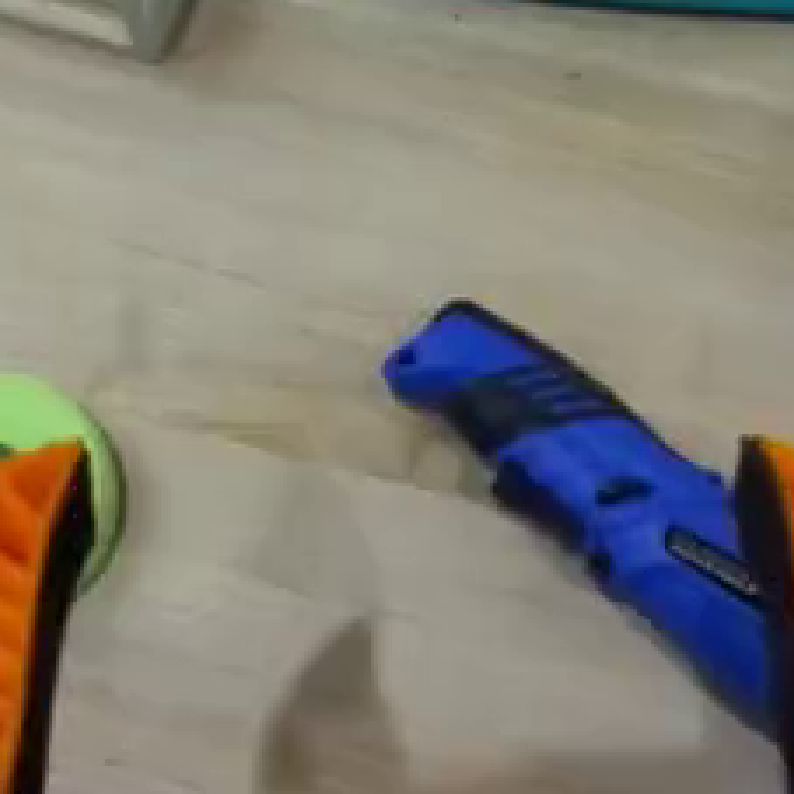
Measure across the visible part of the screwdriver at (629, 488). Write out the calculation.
Real span ~ 4.6 cm
Opposite edges: (571, 552), (666, 449)
Span in the image = sqrt((666 - 571)**2 + (552 - 449)**2) = 140 px
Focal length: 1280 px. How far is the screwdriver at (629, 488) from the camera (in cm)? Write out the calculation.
Distance = focal length * real span / span in the image = 1280 * 4.6 / 140 = 42.1 cm
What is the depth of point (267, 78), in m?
0.504
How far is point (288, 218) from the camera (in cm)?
48.5
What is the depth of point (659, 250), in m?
0.483
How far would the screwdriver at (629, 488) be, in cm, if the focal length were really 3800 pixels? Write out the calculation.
Distance = focal length * real span / span in the image = 3800 * 4.6 / 140 = 124.9 cm
